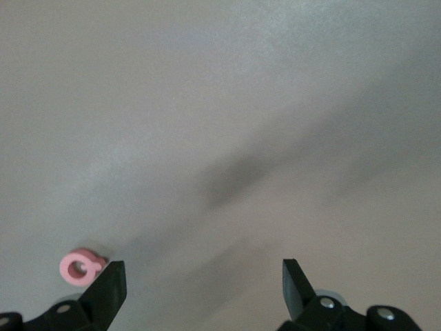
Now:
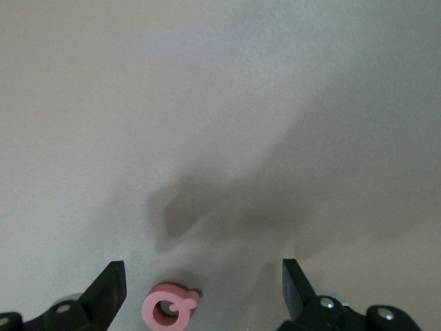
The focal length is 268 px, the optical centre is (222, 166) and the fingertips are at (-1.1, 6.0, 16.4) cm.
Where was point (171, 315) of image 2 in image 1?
[82, 272]
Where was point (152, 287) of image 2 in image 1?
[72, 249]
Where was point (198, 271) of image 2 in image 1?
[109, 245]
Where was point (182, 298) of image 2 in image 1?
[92, 261]
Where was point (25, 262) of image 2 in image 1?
out of view
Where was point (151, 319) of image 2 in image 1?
[66, 273]
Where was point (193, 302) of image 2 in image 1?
[100, 266]
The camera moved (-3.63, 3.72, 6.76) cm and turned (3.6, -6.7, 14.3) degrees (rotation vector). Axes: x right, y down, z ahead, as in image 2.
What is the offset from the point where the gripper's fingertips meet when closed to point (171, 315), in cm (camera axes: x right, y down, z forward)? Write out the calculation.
Same point in image 1: (82, 272)
Lens distortion: small
Without the rotation = (82, 272) rotated by (-3.6, 6.7, -14.3) degrees = (147, 314)
Parallax in x = 147 - 171 = -24 px
Pixels from centre = 147 - 222 = -75 px
Depth = (focal length · move right - pixels from centre · move ahead) / parallax = (268 · (-3.63) - (-75) · 6.76) / (-24) = (-972.84 - (-507)) / (-24) = -465.84 / (-24) = 19.4 cm
Right of the camera = (x - centre x) · depth / focal length = (171 - 222) · 19.4 / 268 = -3.7 cm
Down from the camera = (y - centre y) · depth / focal length = (315 - 166) · 19.4 / 268 = 10.8 cm
From the fingertips = (right, down, depth) - fingertips = (-3.7, 10.8, 19.4) - (-1.1, 6.0, 16.4) = (-2.6, 4.8, 3.0) cm
Is that point where the fingertips would close? no
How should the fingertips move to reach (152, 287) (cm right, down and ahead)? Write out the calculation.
Same point in image 1: (72, 249)
Lens distortion: small
Without the rotation = (72, 249) rotated by (-3.6, 6.7, -14.3) degrees = (133, 293)
Parallax in x = 133 - 152 = -19 px
Pixels from centre = 133 - 222 = -89 px
Depth = (focal length · move right - pixels from centre · move ahead) / parallax = (268 · (-3.63) - (-89) · 6.76) / (-19) = (-972.84 - (-601.64)) / (-19) = -371.2 / (-19) = 19.5 cm
Right of the camera = (x - centre x) · depth / focal length = (152 - 222) · 19.5 / 268 = -5.1 cm
Down from the camera = (y - centre y) · depth / focal length = (287 - 166) · 19.5 / 268 = 8.8 cm
From the fingertips = (right, down, depth) - fingertips = (-5.1, 8.8, 19.5) - (-1.1, 6.0, 16.4) = (-4.0, 2.8, 3.1) cm
Is that point where the fingertips would close? no
